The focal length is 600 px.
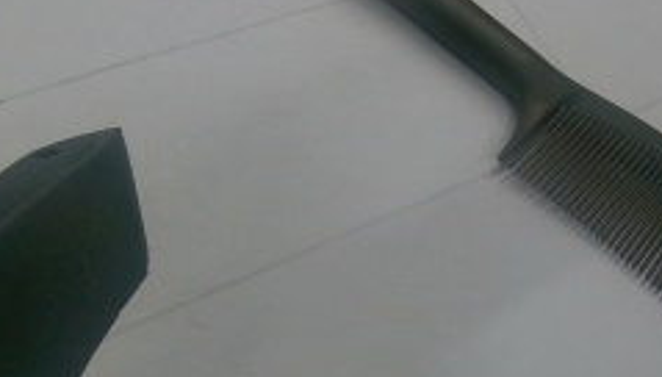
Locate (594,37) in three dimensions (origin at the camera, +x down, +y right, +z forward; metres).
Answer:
(-0.063, 0.109, 0.240)

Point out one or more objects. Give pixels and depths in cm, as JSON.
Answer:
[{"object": "comb", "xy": [563, 115], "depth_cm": 21.2}]

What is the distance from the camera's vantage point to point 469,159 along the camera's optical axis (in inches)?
8.33

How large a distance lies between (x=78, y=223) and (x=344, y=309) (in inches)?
4.68

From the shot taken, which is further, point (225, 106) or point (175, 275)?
point (225, 106)

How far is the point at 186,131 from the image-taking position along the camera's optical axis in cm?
21.5

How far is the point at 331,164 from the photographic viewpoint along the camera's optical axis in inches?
8.26

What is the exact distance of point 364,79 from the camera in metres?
0.23

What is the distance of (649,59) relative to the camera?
0.771ft

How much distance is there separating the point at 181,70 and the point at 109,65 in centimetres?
2.5

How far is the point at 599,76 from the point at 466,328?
0.393 feet

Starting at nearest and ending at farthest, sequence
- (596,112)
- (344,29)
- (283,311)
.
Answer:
(283,311), (596,112), (344,29)

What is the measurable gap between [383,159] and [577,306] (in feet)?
0.27

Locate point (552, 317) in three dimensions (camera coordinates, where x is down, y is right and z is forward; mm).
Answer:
(41, 71, 185)

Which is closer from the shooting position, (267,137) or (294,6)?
(267,137)

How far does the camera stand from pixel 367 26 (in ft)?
0.79

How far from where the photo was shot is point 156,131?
0.705ft

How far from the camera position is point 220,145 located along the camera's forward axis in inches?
8.37
